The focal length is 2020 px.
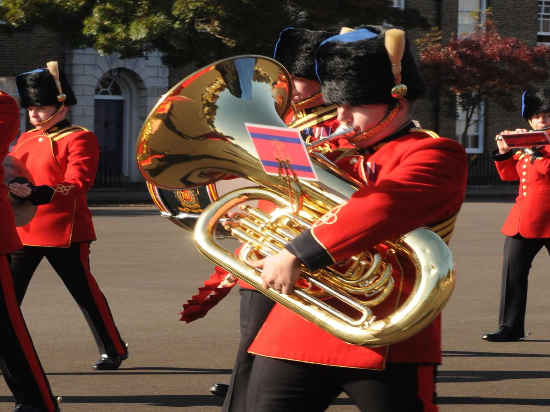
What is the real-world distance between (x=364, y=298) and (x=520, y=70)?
4795 centimetres

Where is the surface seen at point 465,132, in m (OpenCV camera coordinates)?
(5.32, -2.04, 56.33)

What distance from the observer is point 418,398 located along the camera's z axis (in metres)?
5.90

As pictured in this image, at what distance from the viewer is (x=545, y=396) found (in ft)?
36.5

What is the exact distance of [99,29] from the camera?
42771mm

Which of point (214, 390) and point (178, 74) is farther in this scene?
point (178, 74)

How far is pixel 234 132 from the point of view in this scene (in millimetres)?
6327

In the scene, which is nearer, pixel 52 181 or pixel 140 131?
pixel 140 131

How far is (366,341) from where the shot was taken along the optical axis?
223 inches

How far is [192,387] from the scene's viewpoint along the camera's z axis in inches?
445

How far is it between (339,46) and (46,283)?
1278 cm

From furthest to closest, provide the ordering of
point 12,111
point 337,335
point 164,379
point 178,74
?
point 178,74
point 164,379
point 12,111
point 337,335

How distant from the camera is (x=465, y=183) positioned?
6179 millimetres

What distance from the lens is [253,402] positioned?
20.2ft

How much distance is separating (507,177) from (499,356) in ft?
7.01

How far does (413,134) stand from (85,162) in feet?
19.7

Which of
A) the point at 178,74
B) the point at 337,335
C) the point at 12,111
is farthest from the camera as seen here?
the point at 178,74

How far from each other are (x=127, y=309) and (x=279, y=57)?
673 centimetres

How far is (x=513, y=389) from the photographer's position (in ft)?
37.4

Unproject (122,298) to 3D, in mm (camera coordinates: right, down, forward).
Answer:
(-1299, 790, 17142)

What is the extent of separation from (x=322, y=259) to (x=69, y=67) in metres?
45.7

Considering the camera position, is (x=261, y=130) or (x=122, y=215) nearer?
(x=261, y=130)

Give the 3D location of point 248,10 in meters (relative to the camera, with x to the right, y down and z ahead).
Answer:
(-0.54, -4.07, 41.84)
